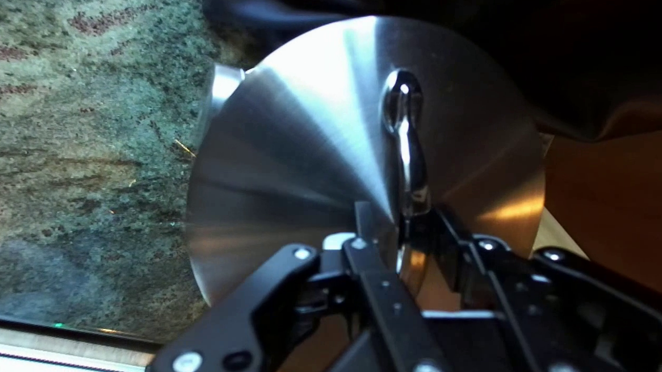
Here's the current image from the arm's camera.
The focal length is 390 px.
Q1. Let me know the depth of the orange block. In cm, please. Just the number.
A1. orange block not visible

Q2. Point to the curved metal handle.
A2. (405, 102)

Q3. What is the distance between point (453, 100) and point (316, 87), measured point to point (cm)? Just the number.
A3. 6.4

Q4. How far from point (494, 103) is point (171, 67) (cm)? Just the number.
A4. 38.5

